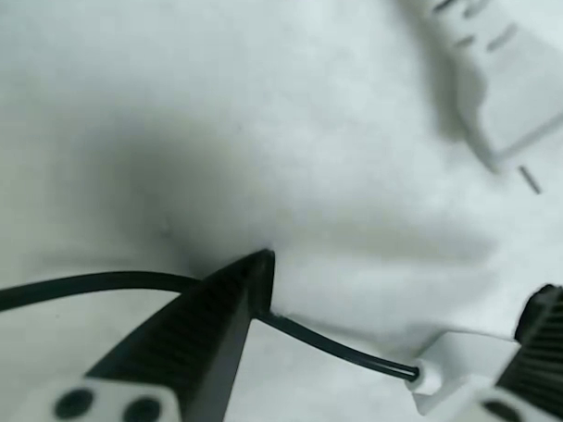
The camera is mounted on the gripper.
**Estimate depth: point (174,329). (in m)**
About 0.087 metres from the camera.

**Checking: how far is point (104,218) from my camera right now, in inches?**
That's 4.0 inches.

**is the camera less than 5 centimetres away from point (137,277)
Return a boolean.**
false

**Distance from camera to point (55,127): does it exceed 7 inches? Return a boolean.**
false

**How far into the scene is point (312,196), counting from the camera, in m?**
About 0.100 metres.

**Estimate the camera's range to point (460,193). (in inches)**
Roughly 4.0 inches.

